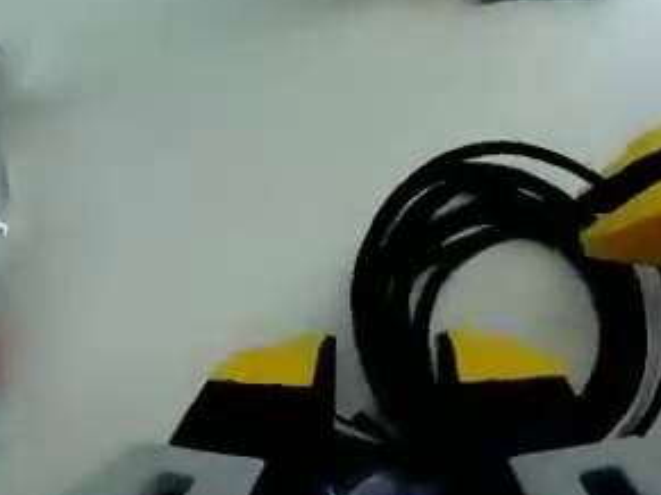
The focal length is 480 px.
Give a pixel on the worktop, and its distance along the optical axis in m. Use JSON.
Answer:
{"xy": [214, 39], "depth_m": 0.172}

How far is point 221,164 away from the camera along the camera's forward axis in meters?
0.153

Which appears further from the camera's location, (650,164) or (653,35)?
(653,35)

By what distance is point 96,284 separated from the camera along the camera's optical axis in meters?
0.132

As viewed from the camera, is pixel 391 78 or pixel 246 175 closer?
pixel 246 175

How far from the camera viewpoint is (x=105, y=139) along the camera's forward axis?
0.489ft

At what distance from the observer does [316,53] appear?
0.579ft

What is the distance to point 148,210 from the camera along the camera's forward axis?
14.3 centimetres

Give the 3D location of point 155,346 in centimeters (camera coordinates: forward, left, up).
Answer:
(12.8, 4.9, -3.0)

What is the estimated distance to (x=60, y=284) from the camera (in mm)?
129

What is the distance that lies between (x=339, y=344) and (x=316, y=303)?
1.4cm

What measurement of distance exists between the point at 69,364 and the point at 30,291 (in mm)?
25

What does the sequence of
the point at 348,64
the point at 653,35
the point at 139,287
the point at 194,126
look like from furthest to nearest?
the point at 653,35, the point at 348,64, the point at 194,126, the point at 139,287

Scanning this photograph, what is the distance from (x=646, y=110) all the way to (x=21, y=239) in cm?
27.2

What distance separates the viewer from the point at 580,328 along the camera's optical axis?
146mm

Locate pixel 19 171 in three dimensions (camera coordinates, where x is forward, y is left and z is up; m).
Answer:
(0.139, 0.108, 0.018)

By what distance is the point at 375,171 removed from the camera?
0.523 feet

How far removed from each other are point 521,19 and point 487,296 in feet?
0.485

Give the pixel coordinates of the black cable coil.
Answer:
(498,289)
